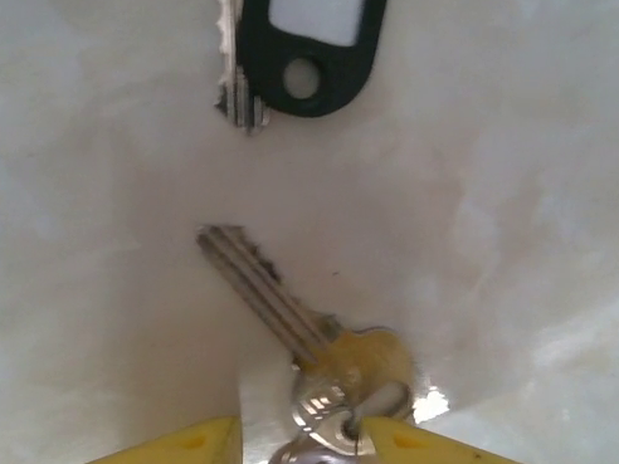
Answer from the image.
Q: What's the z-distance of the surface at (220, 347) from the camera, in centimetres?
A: 9cm.
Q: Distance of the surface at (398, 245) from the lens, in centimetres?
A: 9cm.
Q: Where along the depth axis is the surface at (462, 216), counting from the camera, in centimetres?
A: 9cm.
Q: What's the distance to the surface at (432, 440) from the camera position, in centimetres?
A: 8cm.
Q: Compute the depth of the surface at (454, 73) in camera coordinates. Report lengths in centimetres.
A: 9cm.
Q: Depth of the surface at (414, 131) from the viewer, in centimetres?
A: 9cm.
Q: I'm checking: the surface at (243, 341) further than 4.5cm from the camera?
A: Yes.
